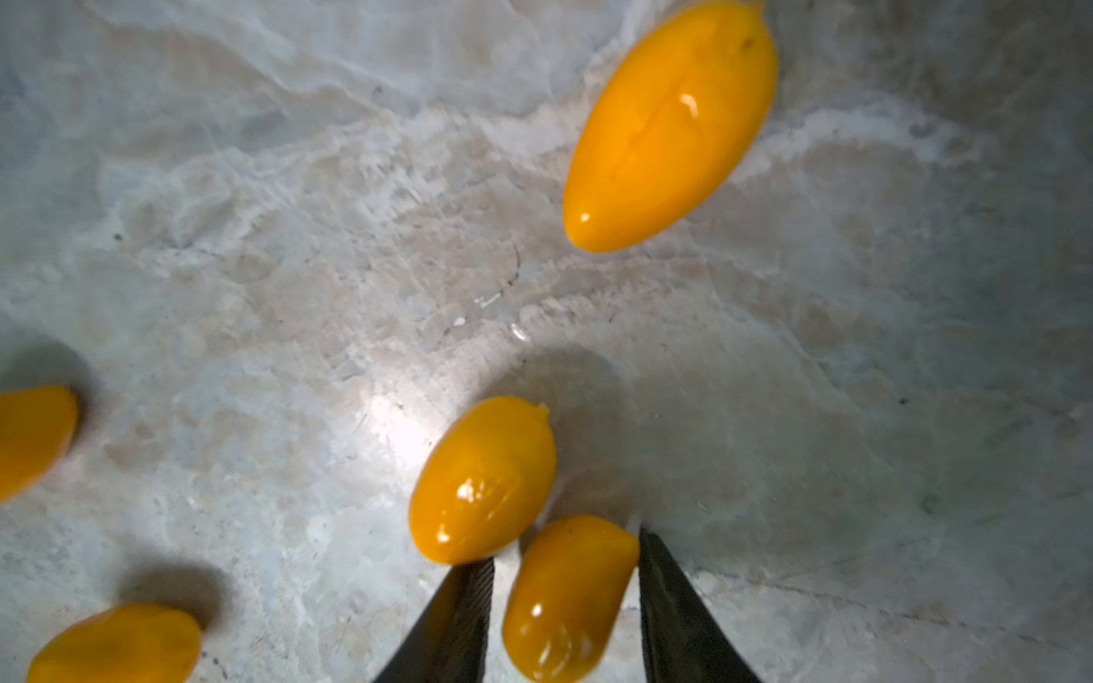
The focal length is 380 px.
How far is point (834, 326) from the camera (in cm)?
8.1
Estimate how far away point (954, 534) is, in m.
0.09
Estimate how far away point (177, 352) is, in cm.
9.2
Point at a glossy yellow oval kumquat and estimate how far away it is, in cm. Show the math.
Pixel: (578, 565)
Opposite edges: (516, 580), (616, 617)
Apparent span = √((616 - 516)² + (617 - 580)²) = 107 px
True span ≈ 2.2 cm
Depth = focal length · true span / apparent span = 380 · 2.2 / 107 = 7.8 cm
